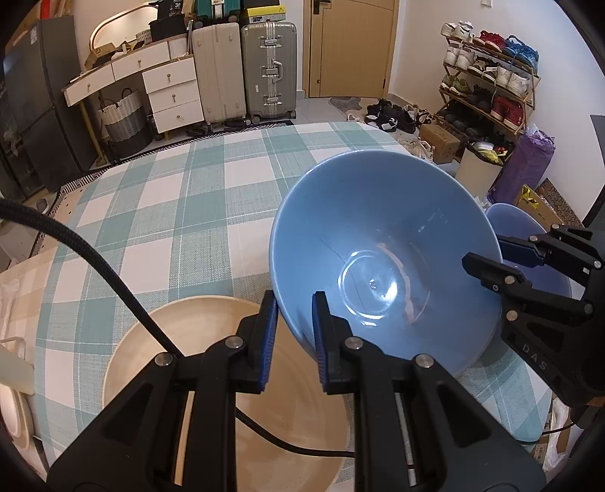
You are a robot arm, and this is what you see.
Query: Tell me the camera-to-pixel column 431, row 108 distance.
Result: 2.24 m.
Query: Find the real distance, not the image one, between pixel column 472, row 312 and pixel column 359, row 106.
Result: 3.11 m.
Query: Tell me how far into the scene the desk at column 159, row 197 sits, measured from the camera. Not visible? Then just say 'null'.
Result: 0.41 m.
